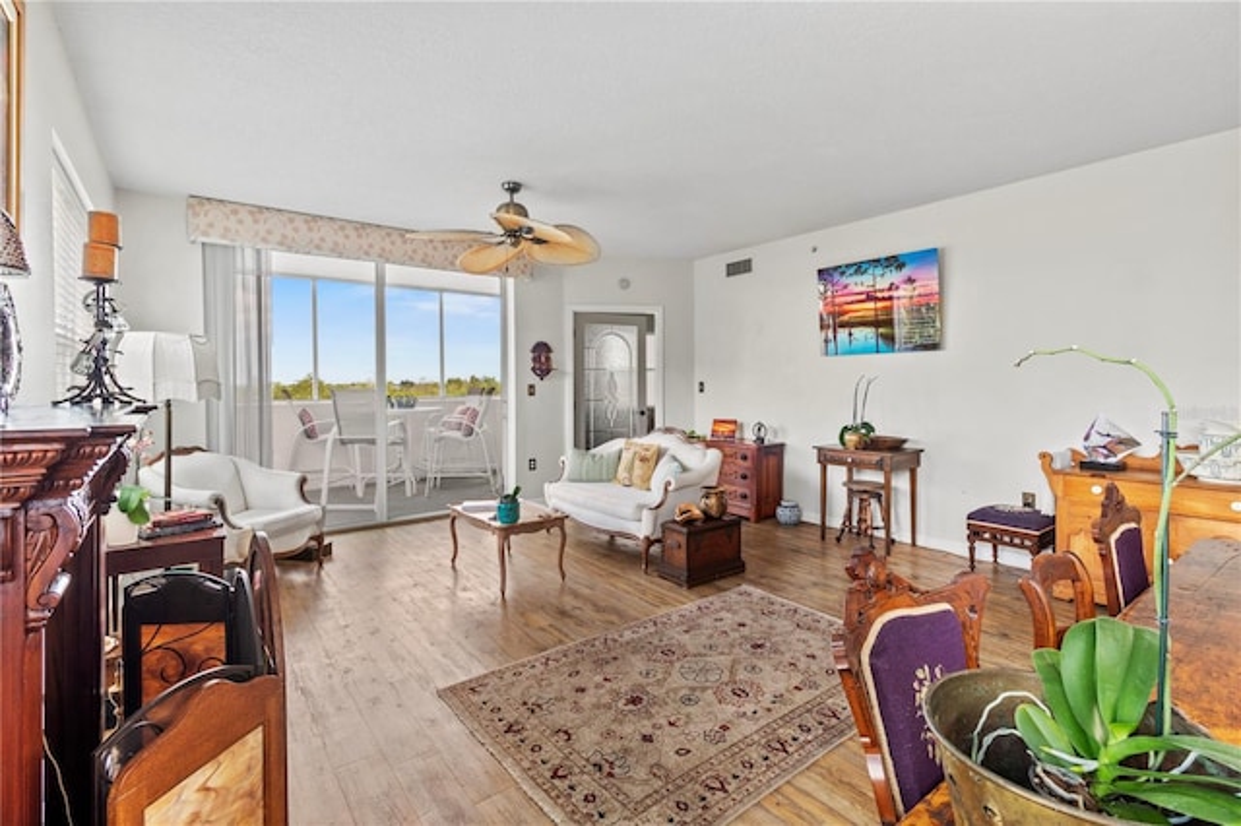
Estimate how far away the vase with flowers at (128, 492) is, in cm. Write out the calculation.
Opposite edges: (147, 437), (113, 546)
Real span ≈ 33.5 cm
Apparent span = sqrt((147 - 113)^2 + (546 - 437)^2) = 114 px
Focal length ≈ 610 px
Distance = focal length * real span / apparent span = 610 * 33.5 / 114 = 179.3 cm
